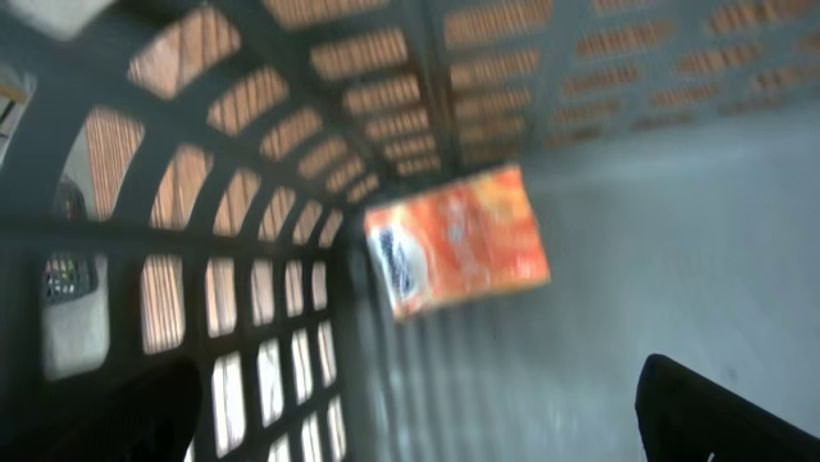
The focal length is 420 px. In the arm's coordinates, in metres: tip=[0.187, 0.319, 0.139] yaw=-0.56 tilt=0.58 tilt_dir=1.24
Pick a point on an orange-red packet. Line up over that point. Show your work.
Orange-red packet: at (454, 239)
Going straight down, the gripper lands at: (445, 320)
Offset right in the picture ≈ 0.007 m
Offset up in the picture ≈ 0.040 m
Picture right, in the arm's axes = (cos(yaw), sin(yaw)) = (cos(-0.56), sin(-0.56)) = (0.847, -0.531)
Picture up, in the arm's axes = (-sin(yaw), cos(yaw)) = (0.531, 0.847)
Move = offset right × picture right + offset up × picture up = 0.007 × (0.847, -0.531) + 0.040 × (0.531, 0.847) = (0.027, 0.030) m
Target = tip + move = (0.187, 0.319) + (0.027, 0.030) = (0.214, 0.349) m
Distance to move = √(0.027² + 0.030²) = 0.040 m
Already lined up (within 0.02 m)? 0.040 ≥ 0.02, so no
